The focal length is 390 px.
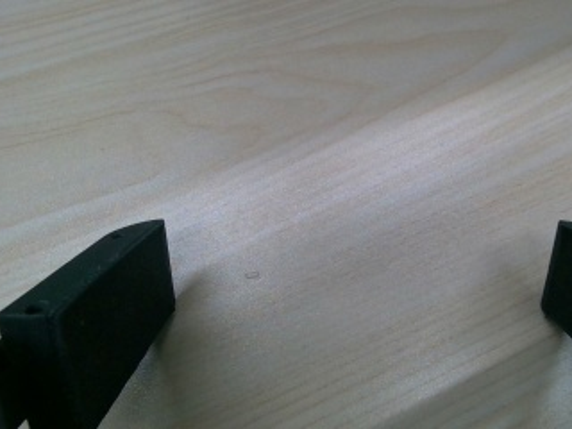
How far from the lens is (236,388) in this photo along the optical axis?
0.447 ft

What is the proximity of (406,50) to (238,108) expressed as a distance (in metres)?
0.098

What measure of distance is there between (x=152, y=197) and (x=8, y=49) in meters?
0.137

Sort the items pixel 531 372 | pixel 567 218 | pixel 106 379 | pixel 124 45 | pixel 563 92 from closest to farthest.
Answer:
pixel 106 379
pixel 531 372
pixel 567 218
pixel 563 92
pixel 124 45

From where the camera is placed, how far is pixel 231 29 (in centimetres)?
22.5

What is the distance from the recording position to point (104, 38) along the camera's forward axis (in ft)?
0.745

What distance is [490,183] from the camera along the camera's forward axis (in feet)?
0.545

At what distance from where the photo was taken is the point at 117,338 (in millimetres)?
87

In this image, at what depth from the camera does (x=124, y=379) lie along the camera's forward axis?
90 millimetres

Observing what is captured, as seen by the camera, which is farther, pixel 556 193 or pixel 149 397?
pixel 556 193

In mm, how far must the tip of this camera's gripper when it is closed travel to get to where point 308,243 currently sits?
49

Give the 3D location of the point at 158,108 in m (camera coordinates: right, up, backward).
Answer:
(-0.063, 0.053, -0.200)

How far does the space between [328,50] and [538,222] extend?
13.8 cm

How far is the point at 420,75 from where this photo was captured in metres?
0.199

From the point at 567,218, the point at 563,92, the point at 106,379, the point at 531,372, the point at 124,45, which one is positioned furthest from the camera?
the point at 124,45

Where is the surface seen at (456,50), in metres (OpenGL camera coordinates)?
(0.095, 0.091, -0.206)

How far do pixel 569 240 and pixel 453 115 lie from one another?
107 millimetres

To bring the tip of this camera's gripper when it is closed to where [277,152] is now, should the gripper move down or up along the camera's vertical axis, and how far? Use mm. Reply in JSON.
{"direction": "up", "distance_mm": 36}

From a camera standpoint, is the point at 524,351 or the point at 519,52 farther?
the point at 519,52

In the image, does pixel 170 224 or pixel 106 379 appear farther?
pixel 170 224

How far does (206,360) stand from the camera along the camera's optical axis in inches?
5.57

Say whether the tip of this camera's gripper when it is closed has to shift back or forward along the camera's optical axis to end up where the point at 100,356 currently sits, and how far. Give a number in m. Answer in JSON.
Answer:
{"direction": "back", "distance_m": 0.031}

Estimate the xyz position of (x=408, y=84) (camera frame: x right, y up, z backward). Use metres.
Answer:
(0.064, 0.067, -0.196)

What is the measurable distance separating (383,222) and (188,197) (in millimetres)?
85

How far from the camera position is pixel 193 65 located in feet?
0.698

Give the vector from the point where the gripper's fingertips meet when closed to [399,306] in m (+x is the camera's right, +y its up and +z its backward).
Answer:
(0.023, -0.028, -0.032)
